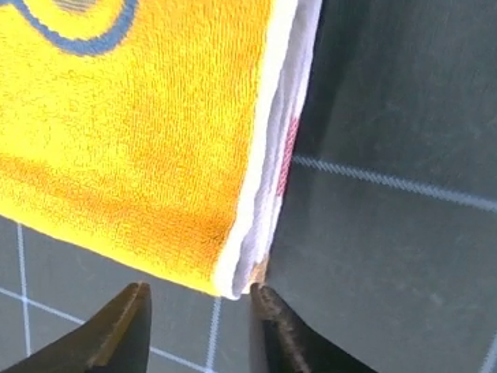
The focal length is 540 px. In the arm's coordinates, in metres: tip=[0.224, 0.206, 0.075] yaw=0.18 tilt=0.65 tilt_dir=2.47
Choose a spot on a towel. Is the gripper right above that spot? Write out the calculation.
Towel: pixel (82, 70)
Where the gripper would land: (253, 244)
Gap right in the image: about -0.068 m
Gap up in the image: about 0.054 m
Image right, in the arm's axes = (cos(yaw), sin(yaw)) = (cos(0.18), sin(0.18)) = (0.984, 0.179)
Image up, in the arm's axes = (-sin(yaw), cos(yaw)) = (-0.179, 0.984)
Move = gap right * image right + gap up * image up = -0.068 * (0.984, 0.179) + 0.054 * (-0.179, 0.984) = (-0.077, 0.041) m
Target = tip + move = (0.224, 0.206) + (-0.077, 0.041) = (0.147, 0.247) m
Length of the move = sqrt((-0.077)^2 + 0.041^2) = 0.087 m
Lined up (within 0.02 m)? 0.087 >= 0.02, so no
